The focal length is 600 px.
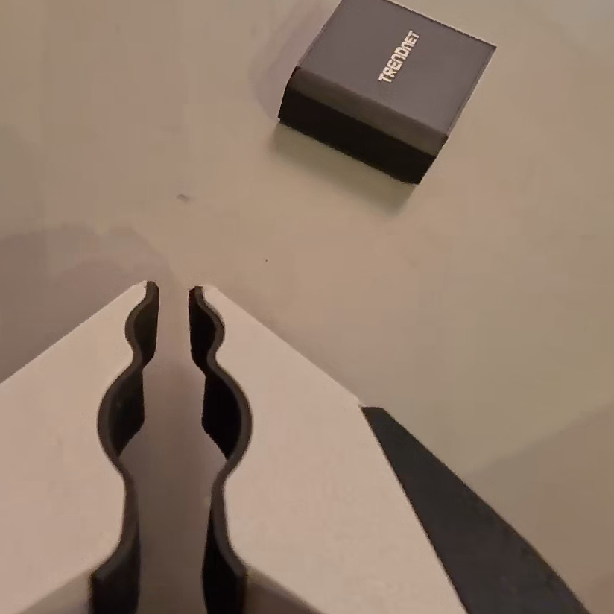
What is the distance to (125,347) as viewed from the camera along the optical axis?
0.104m

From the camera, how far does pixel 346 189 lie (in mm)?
205

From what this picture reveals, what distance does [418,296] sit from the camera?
0.633ft

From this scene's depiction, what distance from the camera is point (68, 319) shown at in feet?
0.529

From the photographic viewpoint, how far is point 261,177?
0.653 ft

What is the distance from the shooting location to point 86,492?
7.4 cm

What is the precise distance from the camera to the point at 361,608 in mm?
67

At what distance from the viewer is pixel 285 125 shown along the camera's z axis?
0.211 metres
